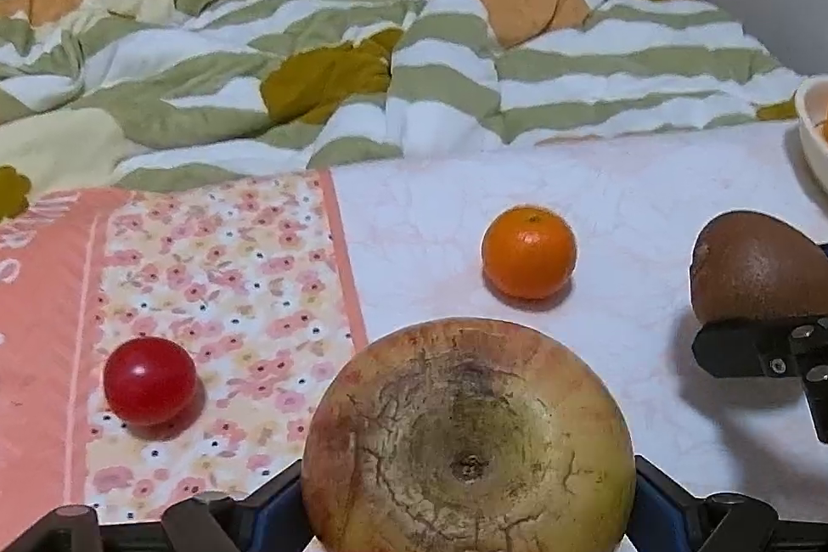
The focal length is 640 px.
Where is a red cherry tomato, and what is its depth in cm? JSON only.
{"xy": [149, 372], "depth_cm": 18.8}
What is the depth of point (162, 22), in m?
0.768
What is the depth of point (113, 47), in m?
0.669
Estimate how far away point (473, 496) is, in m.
0.113
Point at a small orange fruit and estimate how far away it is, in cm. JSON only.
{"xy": [526, 245], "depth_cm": 23.6}
